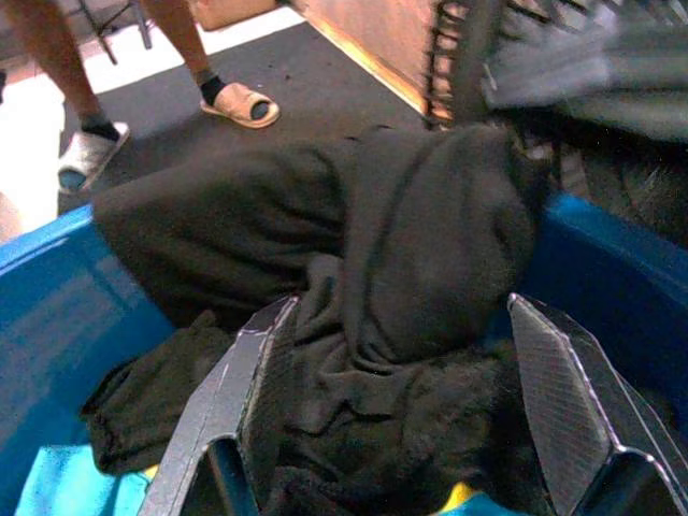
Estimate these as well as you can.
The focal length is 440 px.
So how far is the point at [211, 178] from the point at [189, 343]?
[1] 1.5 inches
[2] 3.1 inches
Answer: 2
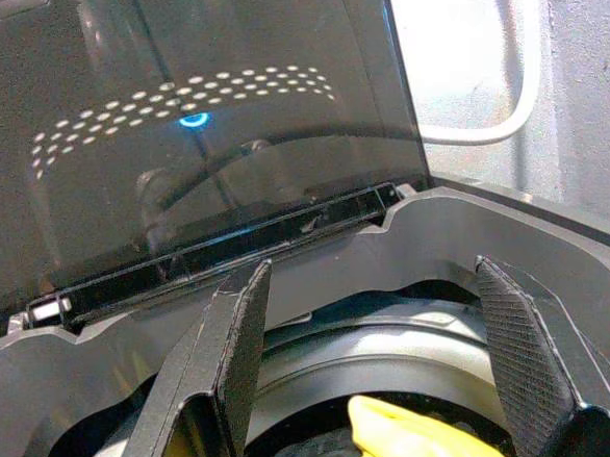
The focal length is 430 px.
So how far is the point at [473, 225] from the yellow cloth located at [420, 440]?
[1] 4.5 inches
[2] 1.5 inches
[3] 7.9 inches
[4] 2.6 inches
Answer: 3
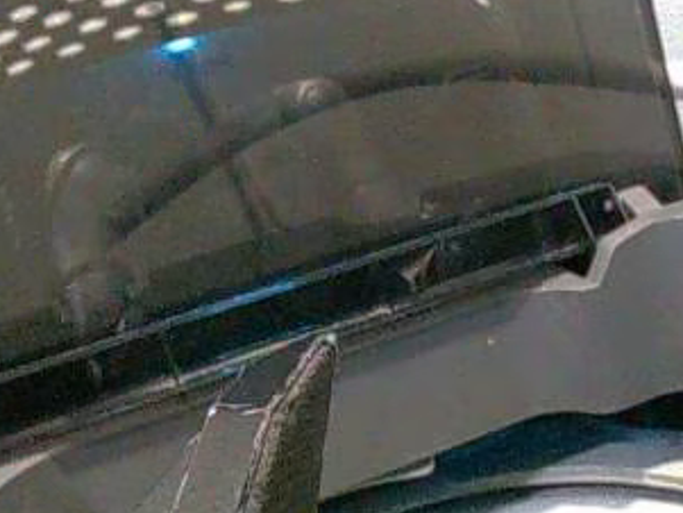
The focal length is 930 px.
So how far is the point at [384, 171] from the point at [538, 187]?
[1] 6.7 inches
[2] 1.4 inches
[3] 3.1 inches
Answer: 3
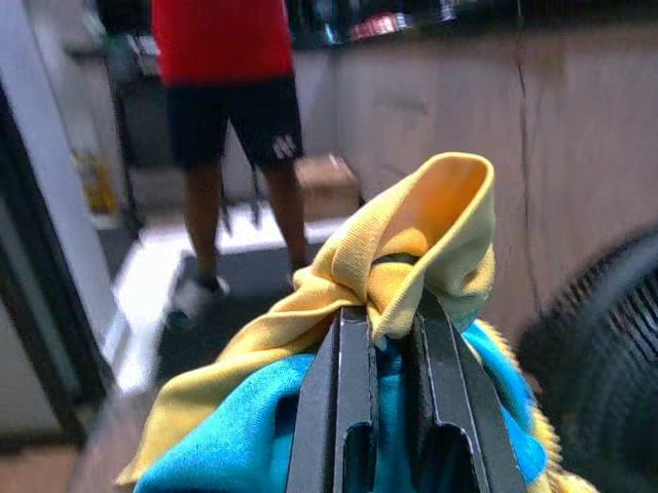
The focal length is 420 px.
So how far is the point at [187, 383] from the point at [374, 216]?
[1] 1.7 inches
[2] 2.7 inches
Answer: 2
